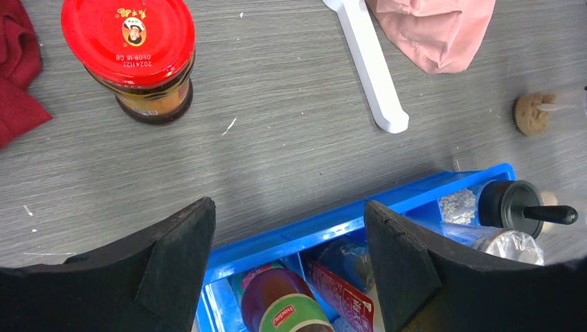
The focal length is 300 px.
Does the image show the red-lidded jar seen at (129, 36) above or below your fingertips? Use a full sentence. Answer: The red-lidded jar seen at (129, 36) appears above the fingertips in the image.
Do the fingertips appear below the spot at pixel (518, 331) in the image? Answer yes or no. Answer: No.
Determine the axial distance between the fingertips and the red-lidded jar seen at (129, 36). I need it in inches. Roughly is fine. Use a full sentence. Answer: The red-lidded jar seen at (129, 36) lies ahead of the gripper tips, along the gripper axis, by 3 inches.
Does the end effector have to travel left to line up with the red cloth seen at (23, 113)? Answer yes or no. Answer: yes
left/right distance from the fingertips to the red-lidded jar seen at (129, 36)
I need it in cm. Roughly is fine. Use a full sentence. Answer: Centering the tool tip on the red-lidded jar seen at (129, 36) calls for a sideways translation of 9 centimetres to the left.
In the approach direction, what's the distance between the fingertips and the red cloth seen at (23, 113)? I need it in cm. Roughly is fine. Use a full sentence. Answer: The along-axis distance from the fingertips to the red cloth seen at (23, 113) works out to 10 centimetres.
